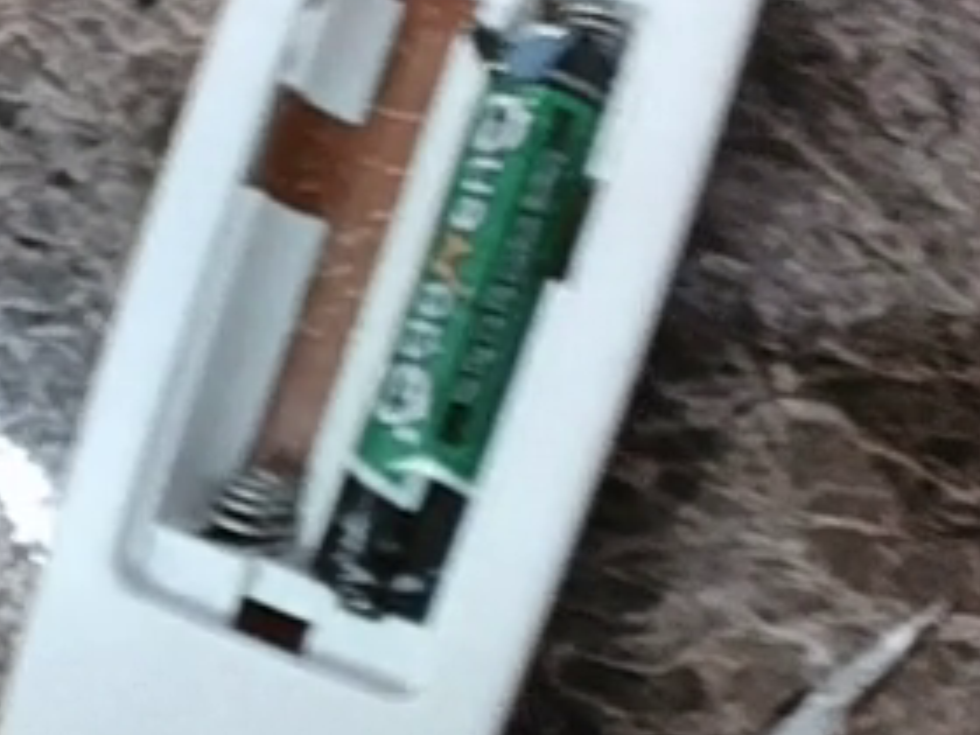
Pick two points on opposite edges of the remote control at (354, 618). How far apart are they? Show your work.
Real size ≈ 3.4 cm
Edge pixels: (61, 521), (523, 674)
Apparent size = √((523 − 61)² + (674 − 521)²) = 487 px
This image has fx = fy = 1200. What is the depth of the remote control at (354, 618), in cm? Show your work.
Distance from the camera = focal length × real size / apparent size = 1200 × 3.4 / 487 = 8.4 cm
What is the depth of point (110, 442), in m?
0.084
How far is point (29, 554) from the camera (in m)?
0.108
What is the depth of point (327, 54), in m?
0.080
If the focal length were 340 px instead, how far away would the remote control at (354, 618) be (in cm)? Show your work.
Distance from the camera = focal length × real size / apparent size = 340 × 3.4 / 487 = 2.4 cm
